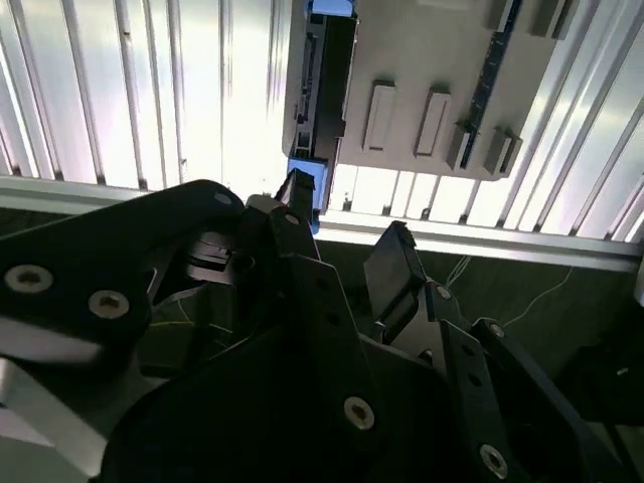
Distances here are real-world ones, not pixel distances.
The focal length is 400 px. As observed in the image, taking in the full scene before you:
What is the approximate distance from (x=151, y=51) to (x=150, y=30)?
16 millimetres

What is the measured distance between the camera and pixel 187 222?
0.095 meters

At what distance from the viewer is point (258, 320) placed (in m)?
0.097

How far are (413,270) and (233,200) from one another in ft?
0.201

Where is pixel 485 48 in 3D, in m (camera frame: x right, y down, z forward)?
(0.129, -0.148, 0.309)

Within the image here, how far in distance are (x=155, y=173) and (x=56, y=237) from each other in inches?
12.92

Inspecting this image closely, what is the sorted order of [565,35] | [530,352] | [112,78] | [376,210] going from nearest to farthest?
[565,35] → [112,78] → [376,210] → [530,352]

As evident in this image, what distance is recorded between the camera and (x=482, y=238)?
416 millimetres

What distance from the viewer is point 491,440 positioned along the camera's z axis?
0.237 ft

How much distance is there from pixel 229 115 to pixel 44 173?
191 millimetres

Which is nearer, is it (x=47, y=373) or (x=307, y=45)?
(x=47, y=373)

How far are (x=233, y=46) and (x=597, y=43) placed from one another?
0.289 m

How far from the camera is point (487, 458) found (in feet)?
0.223

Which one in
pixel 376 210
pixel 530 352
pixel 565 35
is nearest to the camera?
pixel 565 35

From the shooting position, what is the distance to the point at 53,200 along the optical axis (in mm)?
388

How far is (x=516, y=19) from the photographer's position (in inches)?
10.89

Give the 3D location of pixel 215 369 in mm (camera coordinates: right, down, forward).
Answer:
(-19, 23, 71)

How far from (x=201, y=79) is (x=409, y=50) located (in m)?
0.170

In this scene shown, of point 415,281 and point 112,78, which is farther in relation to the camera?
point 112,78

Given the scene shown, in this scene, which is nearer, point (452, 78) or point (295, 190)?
point (295, 190)

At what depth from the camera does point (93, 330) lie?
0.062 m

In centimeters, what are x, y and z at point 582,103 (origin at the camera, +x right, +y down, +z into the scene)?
(22.5, -11.6, 33.9)

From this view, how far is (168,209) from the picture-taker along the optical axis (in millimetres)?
96
